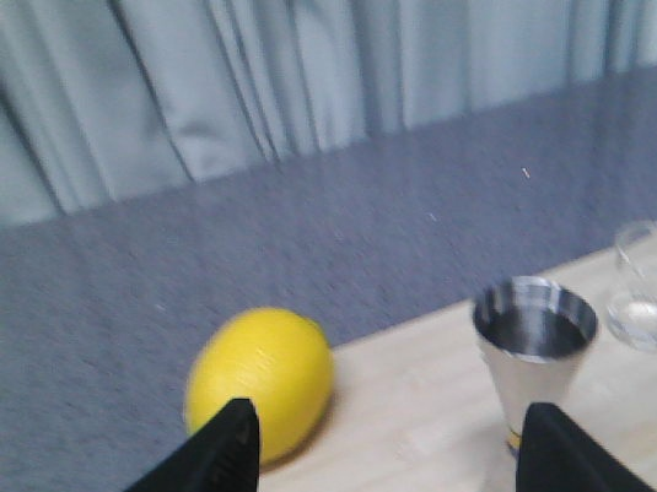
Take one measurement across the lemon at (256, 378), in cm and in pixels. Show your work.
Actual span ~ 6.8 cm
Endpoints: (199, 355), (324, 407)
Span in the image = sqrt((324 - 199)**2 + (407 - 355)**2) = 135 px
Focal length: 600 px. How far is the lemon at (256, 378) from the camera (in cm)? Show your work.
Depth = focal length * actual span / span in the image = 600 * 6.8 / 135 = 30.2 cm
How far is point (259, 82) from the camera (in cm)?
59.9
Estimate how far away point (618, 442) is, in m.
0.319
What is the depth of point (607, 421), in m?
0.331
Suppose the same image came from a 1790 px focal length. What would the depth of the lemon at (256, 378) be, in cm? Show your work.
Depth = focal length * actual span / span in the image = 1790 * 6.8 / 135 = 90.2 cm
